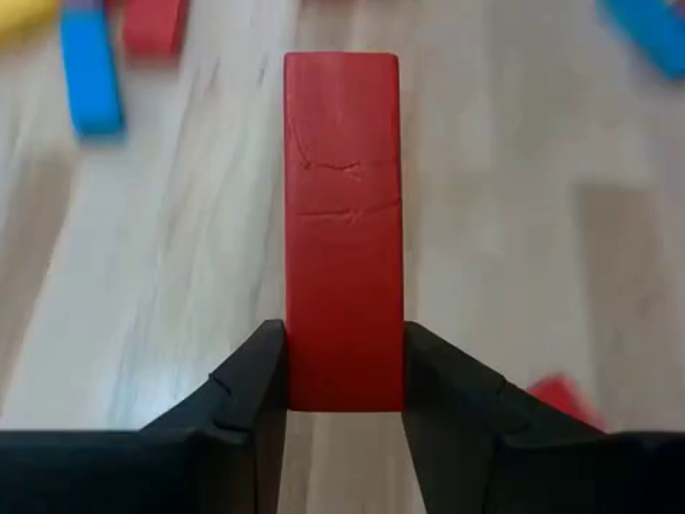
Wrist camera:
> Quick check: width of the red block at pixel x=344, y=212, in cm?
Something like 2.4 centimetres.
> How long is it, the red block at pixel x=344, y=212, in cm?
Looks like 7.3 centimetres.
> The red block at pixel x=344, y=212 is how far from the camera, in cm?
The red block at pixel x=344, y=212 sits about 9.4 centimetres away.
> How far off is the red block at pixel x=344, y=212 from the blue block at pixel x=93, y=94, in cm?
I get 19.5 centimetres.
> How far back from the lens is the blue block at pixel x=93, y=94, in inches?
Estimated at 9.2 inches.
